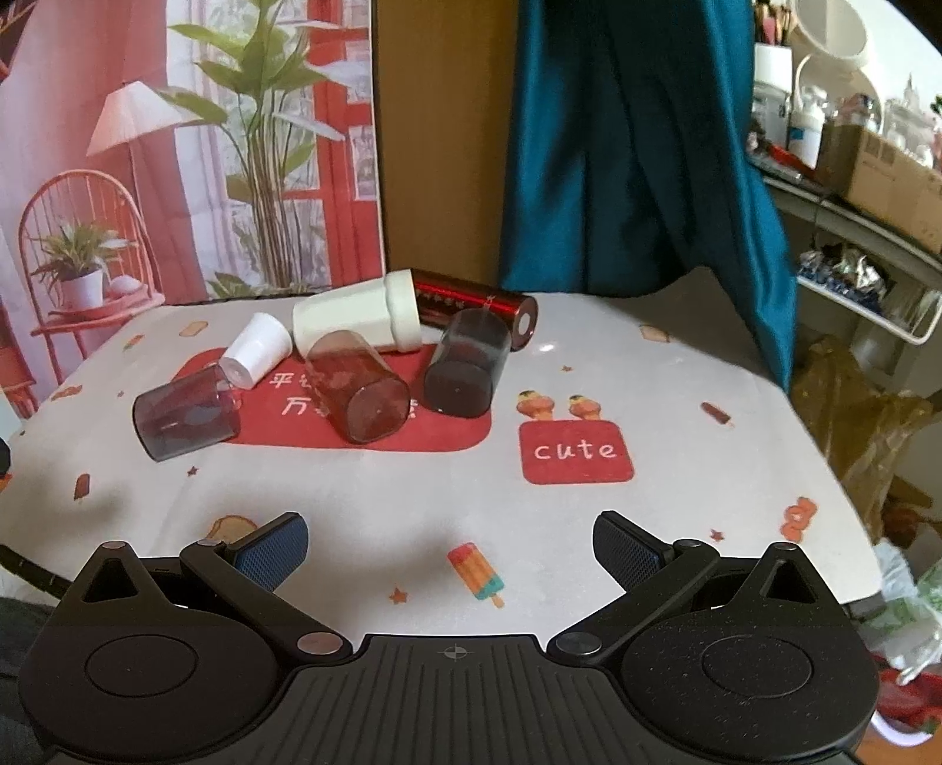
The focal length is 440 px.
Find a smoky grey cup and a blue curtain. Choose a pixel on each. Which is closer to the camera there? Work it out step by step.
Smoky grey cup: pixel (468, 371), depth: about 36.7 cm
Blue curtain: pixel (636, 147), depth: about 41.2 cm
Compare the depths: 36.7 < 41.2
Answer: smoky grey cup
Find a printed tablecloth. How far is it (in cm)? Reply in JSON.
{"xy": [676, 412], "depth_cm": 39.2}
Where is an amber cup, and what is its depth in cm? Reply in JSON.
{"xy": [358, 385], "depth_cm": 34.0}
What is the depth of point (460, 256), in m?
0.687
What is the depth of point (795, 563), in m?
0.066
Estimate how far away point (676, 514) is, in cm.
29.8
